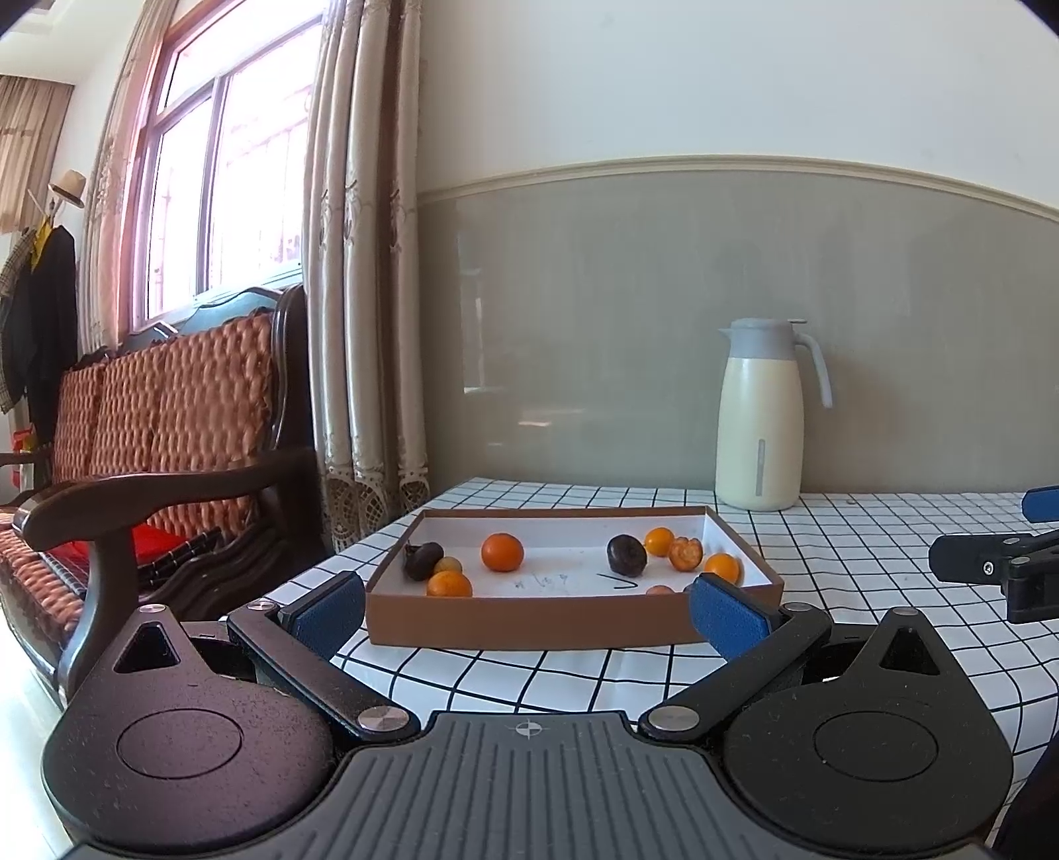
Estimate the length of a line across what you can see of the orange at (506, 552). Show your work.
True span ≈ 4.3 cm
Edges: (480, 552), (523, 552)
Apparent span = 523 - 480 = 43 px
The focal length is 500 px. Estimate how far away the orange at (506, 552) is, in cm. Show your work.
Depth = focal length × true span / apparent span = 500 × 4.3 / 43 = 50.0 cm
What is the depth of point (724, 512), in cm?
66.9
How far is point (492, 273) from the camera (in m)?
0.859
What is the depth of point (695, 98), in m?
0.687
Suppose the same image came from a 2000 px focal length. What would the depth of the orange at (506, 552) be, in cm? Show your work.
Depth = focal length × true span / apparent span = 2000 × 4.3 / 43 = 200.0 cm
